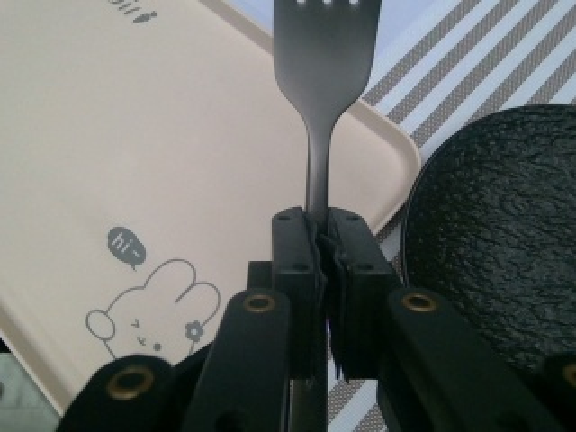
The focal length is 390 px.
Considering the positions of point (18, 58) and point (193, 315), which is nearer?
point (193, 315)

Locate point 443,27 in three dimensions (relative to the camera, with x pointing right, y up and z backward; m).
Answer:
(0.123, 0.149, -0.310)

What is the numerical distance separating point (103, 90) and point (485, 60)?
29.1 centimetres

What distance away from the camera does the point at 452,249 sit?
0.237m

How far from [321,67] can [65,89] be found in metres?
0.267

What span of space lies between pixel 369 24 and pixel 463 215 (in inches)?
6.77

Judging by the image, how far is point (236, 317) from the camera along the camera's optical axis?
0.067 meters

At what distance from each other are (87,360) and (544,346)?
267mm

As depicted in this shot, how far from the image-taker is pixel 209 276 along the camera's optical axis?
0.813ft

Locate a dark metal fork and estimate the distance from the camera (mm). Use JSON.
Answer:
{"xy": [323, 72], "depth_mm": 106}

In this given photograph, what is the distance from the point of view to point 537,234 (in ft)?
0.803

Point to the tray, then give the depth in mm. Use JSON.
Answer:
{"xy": [78, 135], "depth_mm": 282}

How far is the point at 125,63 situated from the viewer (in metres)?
0.301

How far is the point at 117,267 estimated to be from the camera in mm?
251

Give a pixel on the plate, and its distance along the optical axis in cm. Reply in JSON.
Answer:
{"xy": [548, 224], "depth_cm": 24.7}

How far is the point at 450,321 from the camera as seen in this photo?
0.065m

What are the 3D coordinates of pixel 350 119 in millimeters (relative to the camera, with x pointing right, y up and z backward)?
(44, 69, -281)

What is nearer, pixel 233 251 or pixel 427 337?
pixel 427 337

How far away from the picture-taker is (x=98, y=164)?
274 mm
